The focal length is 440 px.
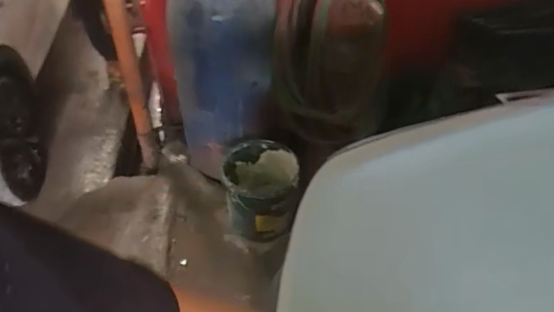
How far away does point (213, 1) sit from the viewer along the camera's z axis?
1.401 metres

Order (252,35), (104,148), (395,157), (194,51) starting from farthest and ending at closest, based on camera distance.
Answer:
(104,148)
(194,51)
(252,35)
(395,157)

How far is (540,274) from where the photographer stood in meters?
0.452

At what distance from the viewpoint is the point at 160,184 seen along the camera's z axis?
6.642ft

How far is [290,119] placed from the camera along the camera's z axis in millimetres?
1648

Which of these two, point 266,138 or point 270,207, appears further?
point 266,138

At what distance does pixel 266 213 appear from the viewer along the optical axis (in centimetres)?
161.4

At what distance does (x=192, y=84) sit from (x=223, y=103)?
164mm

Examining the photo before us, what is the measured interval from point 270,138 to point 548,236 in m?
1.321

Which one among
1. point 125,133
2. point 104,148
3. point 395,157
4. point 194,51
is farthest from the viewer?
point 125,133

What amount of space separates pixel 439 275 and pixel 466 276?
0.093ft

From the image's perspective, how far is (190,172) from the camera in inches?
76.38

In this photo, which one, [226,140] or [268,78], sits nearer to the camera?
[268,78]

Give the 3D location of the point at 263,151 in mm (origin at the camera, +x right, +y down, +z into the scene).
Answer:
(-51, -16, 1707)

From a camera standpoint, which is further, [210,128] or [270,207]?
[210,128]

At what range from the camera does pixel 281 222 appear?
1635mm

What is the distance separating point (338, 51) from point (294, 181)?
489mm

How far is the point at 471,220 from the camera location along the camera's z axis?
49.2 cm

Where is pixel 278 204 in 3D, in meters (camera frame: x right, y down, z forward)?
(0.007, 0.177, 1.585)

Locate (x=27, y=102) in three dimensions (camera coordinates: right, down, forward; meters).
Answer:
(-1.025, -0.220, 1.805)

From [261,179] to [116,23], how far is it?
871 mm

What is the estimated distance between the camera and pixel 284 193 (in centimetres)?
157.7

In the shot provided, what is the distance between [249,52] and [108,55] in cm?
151.4
